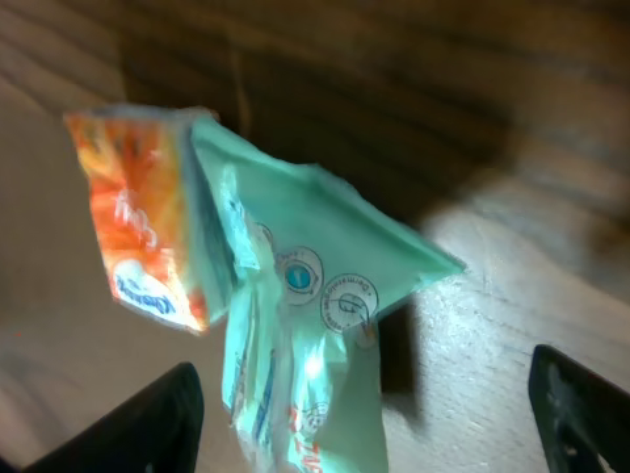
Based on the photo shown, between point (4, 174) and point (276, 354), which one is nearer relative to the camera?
point (276, 354)

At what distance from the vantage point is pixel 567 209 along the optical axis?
0.10m

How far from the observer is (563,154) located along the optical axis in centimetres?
9.9

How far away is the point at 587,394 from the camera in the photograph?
0.07 metres

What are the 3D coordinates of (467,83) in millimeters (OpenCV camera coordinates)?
(39, -39, 105)

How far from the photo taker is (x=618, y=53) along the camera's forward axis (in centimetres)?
8.6

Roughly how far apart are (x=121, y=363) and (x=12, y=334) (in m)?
0.12

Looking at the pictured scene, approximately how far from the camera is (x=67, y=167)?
0.21m

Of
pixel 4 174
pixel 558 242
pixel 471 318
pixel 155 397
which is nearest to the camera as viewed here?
pixel 155 397

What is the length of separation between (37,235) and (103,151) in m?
0.14

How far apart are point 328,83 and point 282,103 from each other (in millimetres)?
18

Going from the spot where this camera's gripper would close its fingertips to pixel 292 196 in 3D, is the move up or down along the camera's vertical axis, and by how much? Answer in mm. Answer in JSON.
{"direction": "up", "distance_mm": 45}

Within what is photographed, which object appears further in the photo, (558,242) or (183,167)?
(183,167)

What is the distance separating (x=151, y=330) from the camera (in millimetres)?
224

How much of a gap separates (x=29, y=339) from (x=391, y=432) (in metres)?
0.26

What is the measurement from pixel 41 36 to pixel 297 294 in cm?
16.4

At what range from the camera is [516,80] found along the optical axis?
9.9cm

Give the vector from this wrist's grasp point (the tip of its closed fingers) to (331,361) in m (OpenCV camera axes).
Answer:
(-0.004, -0.003, 0.013)

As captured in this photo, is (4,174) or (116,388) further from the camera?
(116,388)

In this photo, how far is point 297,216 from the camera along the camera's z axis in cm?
10.9

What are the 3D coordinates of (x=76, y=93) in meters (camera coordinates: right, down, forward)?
(-0.099, -0.059, 0.185)

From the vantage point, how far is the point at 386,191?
0.13m

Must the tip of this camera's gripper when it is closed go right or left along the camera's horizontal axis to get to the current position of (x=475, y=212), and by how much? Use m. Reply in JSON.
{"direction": "right", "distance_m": 0.037}

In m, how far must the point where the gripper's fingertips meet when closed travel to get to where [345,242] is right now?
0.03

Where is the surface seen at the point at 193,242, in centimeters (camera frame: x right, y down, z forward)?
(-3.7, 0.2, 13.7)

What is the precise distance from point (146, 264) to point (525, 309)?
0.394 ft

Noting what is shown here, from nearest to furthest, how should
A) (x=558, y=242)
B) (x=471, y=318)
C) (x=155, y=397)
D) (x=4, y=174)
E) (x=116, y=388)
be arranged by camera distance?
(x=155, y=397) → (x=558, y=242) → (x=471, y=318) → (x=4, y=174) → (x=116, y=388)
